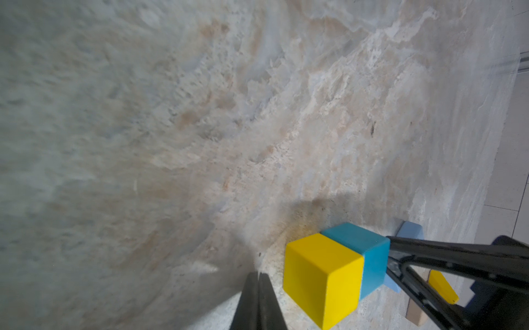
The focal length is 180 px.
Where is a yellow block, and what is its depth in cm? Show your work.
Pixel: (324, 267)
Opposite edges: (295, 301), (350, 249)
Size in the image = √((350 − 295)² + (301 − 249)²) = 76 px
Actual size ≈ 4.0 cm
Distance from the camera = focal length × actual size / size in the image = 180 × 4.0 / 76 = 9.5 cm
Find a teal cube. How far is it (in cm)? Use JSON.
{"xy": [370, 244], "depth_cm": 10.8}
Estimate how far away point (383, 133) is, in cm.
15.1
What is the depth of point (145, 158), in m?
0.067
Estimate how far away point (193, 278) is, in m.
0.083
